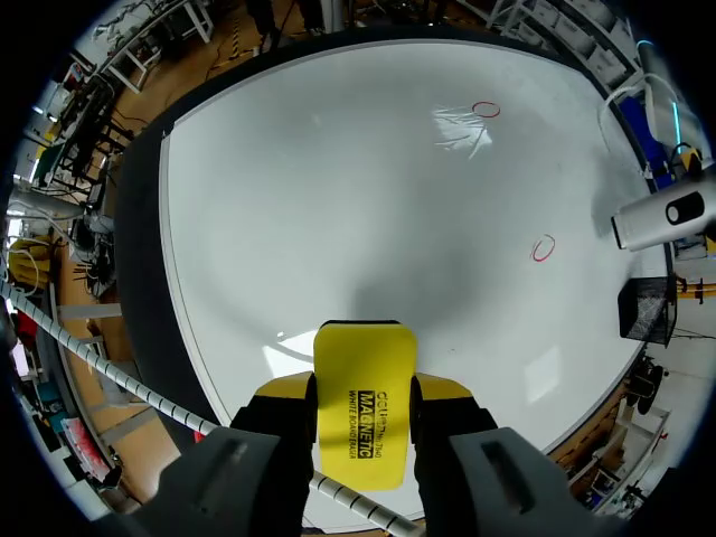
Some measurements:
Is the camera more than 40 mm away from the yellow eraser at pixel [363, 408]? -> yes
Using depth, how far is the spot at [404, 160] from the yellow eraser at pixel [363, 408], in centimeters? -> 18.7 cm
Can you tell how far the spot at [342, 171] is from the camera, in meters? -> 0.185 m
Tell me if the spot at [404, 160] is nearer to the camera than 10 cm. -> no
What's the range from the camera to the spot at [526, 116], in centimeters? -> 19.0 cm
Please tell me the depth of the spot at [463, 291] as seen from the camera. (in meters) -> 0.180 m
